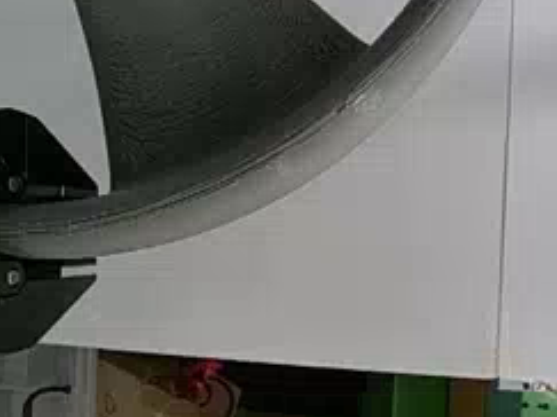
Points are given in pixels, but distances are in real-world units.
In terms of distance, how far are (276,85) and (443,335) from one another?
32.7 centimetres

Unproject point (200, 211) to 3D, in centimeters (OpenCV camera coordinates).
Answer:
(-1.9, 0.1, 12.2)

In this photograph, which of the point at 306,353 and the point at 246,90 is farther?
the point at 306,353

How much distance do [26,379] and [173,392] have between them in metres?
0.219

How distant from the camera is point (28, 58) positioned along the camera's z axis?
18.30 inches

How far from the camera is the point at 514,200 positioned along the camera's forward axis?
401 millimetres

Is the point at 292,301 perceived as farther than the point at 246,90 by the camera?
Yes

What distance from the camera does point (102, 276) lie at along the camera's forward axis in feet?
1.449

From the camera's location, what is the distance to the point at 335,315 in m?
0.414

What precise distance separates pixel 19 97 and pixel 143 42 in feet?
1.246

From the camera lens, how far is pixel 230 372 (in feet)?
3.876

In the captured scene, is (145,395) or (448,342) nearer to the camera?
(448,342)

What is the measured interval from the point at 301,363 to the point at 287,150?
330 millimetres

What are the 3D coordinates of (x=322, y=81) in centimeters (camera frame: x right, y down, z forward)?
(1.2, -3.5, 13.7)

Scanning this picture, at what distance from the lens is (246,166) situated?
117mm

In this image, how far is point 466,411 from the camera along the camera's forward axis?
1.440 feet

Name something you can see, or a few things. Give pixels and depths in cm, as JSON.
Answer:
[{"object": "gray wheel", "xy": [207, 76], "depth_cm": 14.2}]

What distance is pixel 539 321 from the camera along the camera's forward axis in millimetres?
392
